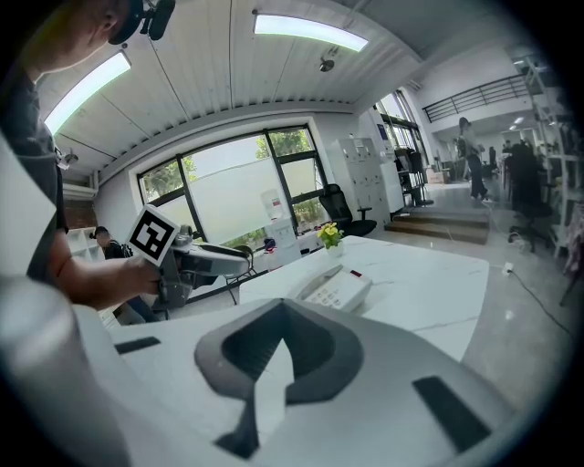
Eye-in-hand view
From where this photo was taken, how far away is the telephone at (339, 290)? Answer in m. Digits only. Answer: 0.33
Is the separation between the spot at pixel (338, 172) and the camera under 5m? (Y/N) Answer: Y
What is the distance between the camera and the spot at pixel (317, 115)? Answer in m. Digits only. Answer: 2.30
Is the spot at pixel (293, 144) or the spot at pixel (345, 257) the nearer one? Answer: spot at pixel (345, 257)
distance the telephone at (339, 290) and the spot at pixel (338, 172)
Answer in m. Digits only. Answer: 2.52
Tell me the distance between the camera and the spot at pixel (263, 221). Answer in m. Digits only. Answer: 2.57
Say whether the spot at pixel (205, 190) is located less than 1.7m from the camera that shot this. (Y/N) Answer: N
